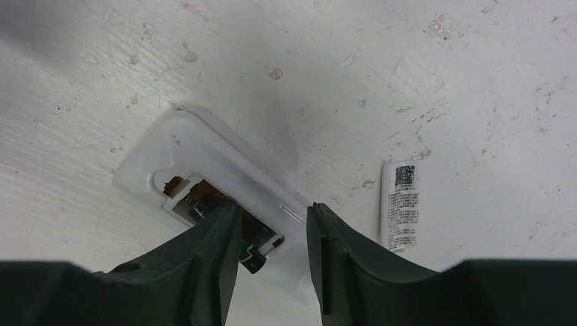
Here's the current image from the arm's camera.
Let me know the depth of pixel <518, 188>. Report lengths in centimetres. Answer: 19.6 centimetres.
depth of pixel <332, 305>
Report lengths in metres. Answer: 0.092 metres.
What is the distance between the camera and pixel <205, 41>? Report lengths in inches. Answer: 5.2 inches.
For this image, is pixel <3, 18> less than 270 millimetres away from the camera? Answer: Yep.
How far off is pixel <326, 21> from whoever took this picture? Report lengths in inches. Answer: 5.3 inches.
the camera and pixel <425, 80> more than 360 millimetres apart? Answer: Nope.
